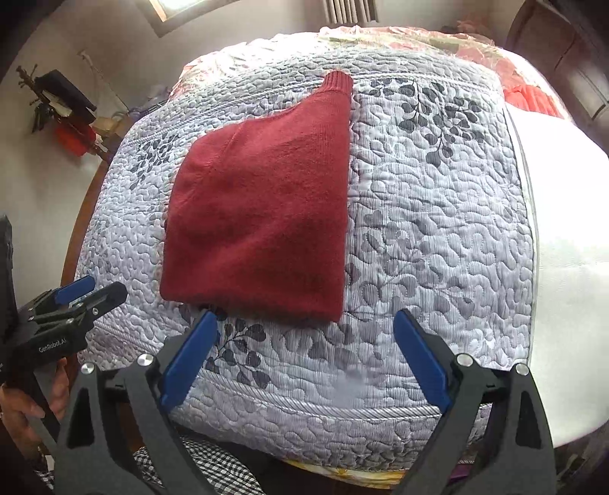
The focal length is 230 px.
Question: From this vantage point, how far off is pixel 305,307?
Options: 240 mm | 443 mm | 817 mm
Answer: 240 mm

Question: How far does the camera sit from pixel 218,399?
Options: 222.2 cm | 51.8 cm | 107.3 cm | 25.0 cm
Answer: 25.0 cm

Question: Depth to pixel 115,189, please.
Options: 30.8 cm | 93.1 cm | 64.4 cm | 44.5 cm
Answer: 44.5 cm

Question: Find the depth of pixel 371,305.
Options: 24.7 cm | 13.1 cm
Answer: 24.7 cm

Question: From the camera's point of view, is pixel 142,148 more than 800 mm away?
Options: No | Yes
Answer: No

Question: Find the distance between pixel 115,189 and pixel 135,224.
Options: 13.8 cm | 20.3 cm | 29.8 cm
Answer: 20.3 cm

